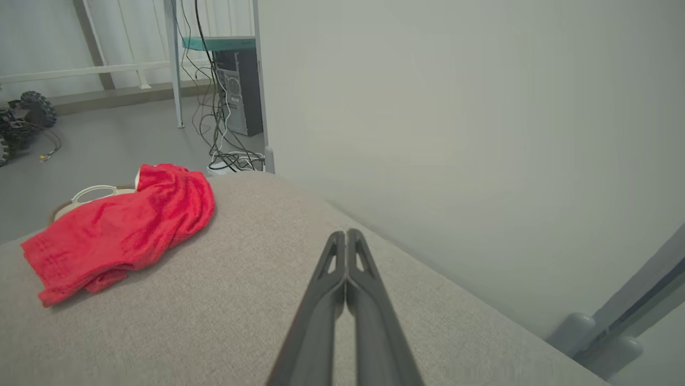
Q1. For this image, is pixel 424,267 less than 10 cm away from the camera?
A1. No

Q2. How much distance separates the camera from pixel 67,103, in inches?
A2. Around 59.4 in

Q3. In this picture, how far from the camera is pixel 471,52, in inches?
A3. Around 16.6 in

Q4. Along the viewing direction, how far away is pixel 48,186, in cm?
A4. Around 101.6 cm

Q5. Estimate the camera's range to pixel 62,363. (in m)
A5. Around 0.207 m

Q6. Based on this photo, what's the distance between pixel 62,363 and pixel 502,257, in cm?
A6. Around 63.3 cm

